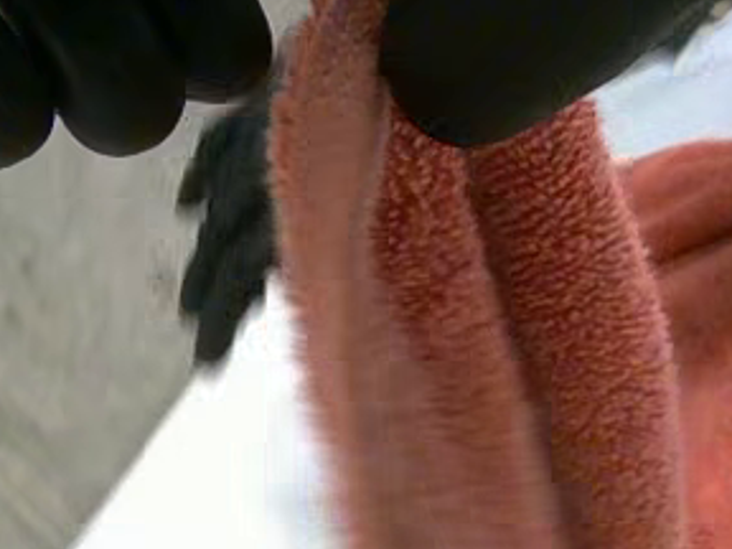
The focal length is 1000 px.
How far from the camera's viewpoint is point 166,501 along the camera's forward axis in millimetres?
694

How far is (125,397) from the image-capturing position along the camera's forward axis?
795mm

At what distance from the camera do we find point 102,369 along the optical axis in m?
0.78

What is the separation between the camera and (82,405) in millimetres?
767

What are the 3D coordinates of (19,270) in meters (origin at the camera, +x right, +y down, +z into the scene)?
(-0.266, -0.002, 0.742)

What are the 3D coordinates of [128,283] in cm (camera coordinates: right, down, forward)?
(-19.5, 0.8, 80.7)

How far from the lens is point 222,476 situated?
67.2 cm

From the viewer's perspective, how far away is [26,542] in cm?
72.4

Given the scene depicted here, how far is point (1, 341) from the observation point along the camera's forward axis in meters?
0.73

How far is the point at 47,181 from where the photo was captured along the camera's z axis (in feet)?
2.51

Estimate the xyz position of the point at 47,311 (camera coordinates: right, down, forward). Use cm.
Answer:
(-24.7, 2.9, 75.5)

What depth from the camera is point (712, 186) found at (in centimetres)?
49.6
